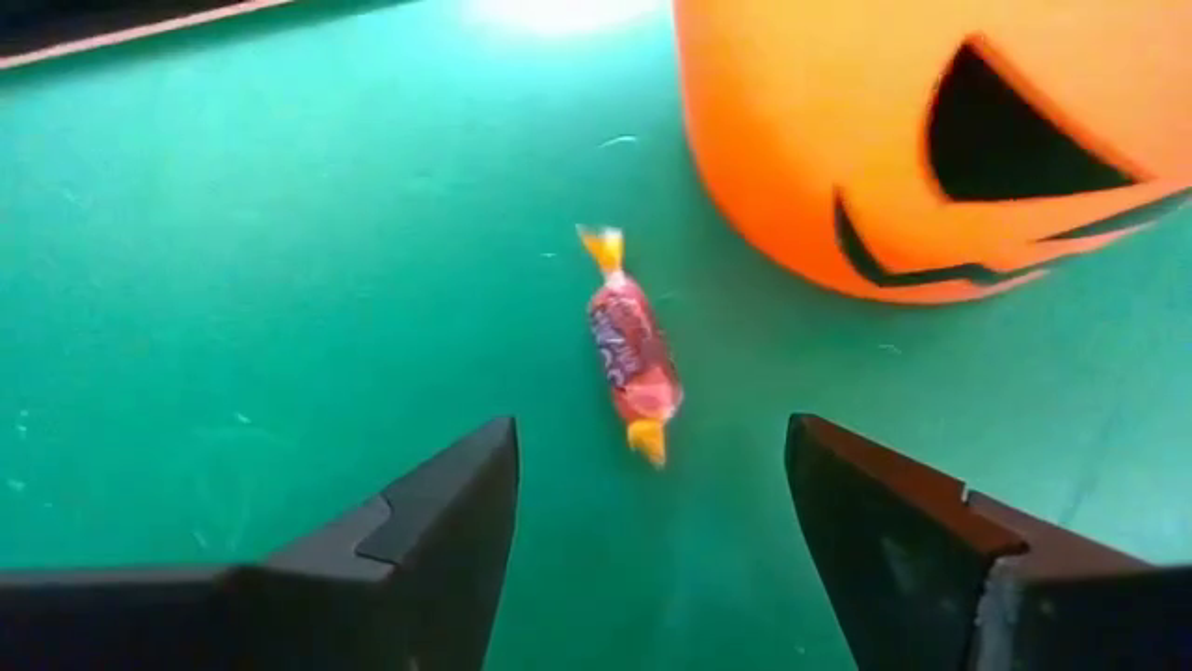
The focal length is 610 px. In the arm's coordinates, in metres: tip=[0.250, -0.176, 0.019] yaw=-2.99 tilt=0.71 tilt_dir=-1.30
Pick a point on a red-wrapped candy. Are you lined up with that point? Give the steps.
Red-wrapped candy: pixel (630, 351)
Going straight down, the gripper lands at: (666, 462)
Gap right in the picture ≈ -0.007 m
Gap up in the picture ≈ 0.024 m
Picture right, in the arm's axes = (cos(yaw), sin(yaw)) = (cos(-2.99), sin(-2.99)) = (-0.989, -0.151)
Picture up, in the arm's axes = (-sin(yaw), cos(yaw)) = (0.151, -0.989)
Move = gap right · picture right + gap up · picture up = -0.007 · (-0.989, -0.151) + 0.024 · (0.151, -0.989) = (0.011, -0.023) m
Target = tip + move = (0.250, -0.176) + (0.011, -0.023) = (0.261, -0.199) m
Length of the move = √(0.011² + (-0.023)²) = 0.025 m
Lined up (within 0.02 m)? 0.025 ≥ 0.02, so no
